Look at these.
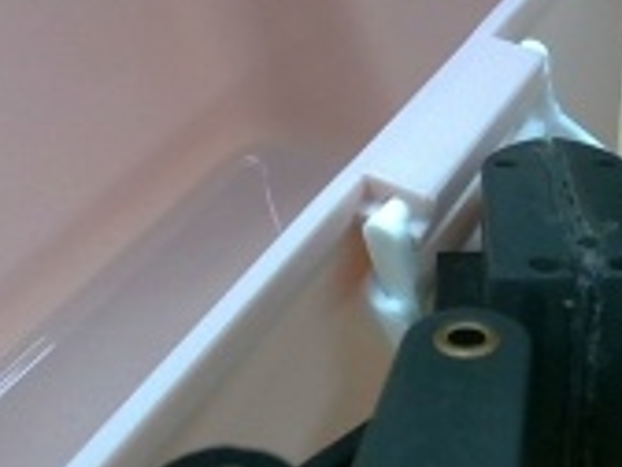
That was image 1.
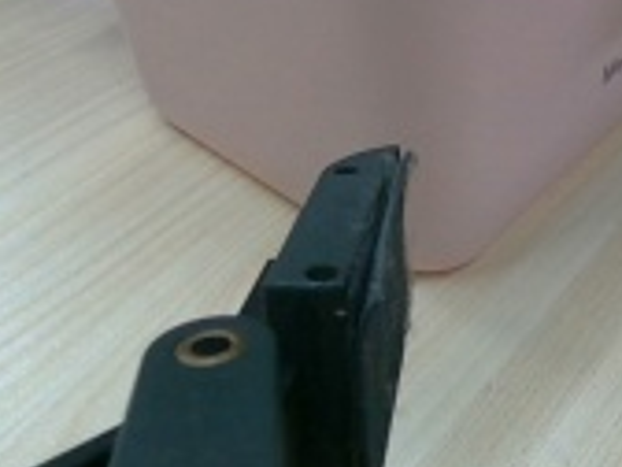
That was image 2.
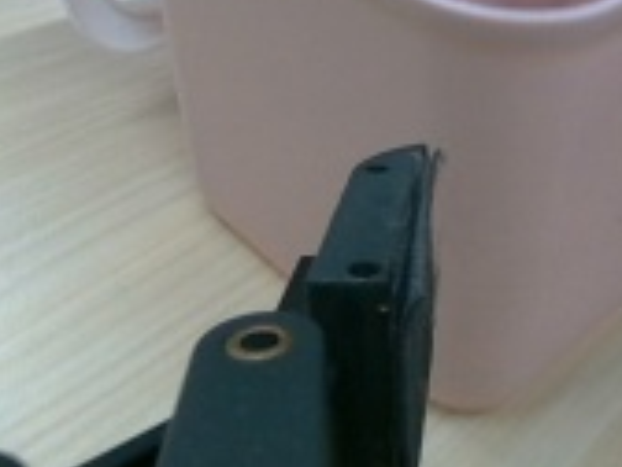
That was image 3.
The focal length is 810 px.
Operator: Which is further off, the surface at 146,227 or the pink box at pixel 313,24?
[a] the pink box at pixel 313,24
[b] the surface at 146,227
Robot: b
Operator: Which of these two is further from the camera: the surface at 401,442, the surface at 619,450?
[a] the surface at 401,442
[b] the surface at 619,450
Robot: b
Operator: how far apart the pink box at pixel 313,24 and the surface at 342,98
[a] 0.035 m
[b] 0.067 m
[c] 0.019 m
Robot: c
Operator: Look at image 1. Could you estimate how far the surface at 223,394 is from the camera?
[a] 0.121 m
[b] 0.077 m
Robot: b
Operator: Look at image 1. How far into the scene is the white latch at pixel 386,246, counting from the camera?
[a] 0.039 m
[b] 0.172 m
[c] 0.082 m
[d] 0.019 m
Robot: c
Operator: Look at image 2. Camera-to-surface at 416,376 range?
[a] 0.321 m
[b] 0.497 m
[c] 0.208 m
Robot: c
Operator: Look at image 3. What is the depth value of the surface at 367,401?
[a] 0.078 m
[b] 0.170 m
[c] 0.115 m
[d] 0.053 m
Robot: a
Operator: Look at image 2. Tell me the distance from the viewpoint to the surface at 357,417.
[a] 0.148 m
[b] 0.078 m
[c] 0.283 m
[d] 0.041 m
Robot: b
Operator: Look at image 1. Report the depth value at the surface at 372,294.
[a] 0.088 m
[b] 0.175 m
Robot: a
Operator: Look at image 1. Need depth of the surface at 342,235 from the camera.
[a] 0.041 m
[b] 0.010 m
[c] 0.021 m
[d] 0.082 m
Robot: d
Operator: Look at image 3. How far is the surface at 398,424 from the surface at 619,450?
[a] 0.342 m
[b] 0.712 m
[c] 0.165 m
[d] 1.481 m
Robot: c
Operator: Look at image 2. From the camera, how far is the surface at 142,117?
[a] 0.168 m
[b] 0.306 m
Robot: b
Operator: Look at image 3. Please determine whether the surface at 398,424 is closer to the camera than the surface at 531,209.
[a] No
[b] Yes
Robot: b
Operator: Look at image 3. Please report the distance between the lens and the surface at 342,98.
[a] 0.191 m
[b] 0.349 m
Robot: a
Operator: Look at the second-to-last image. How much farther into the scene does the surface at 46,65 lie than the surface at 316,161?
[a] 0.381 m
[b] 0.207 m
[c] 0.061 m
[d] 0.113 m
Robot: d
